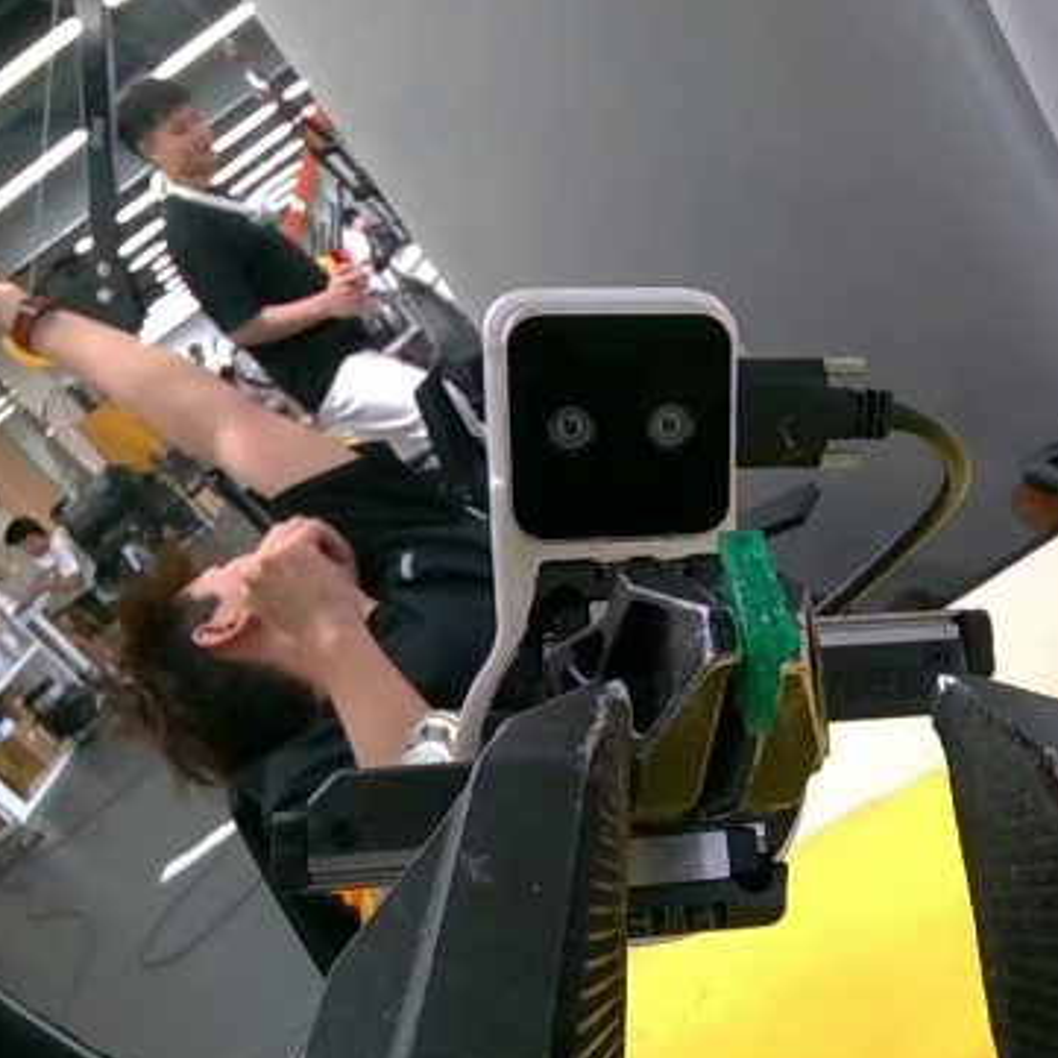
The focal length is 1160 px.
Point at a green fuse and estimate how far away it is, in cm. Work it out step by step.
Location: (751, 587)
Edges: (749, 532), (776, 723)
Span in the image = √((776 - 749)² + (723 - 532)²) = 193 px
Physical span ≈ 2.1 cm
Distance = focal length × physical span / span in the image = 1160 × 2.1 / 193 = 12.6 cm
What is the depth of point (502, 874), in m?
0.069
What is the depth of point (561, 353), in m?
0.210
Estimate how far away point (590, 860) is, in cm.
7.1
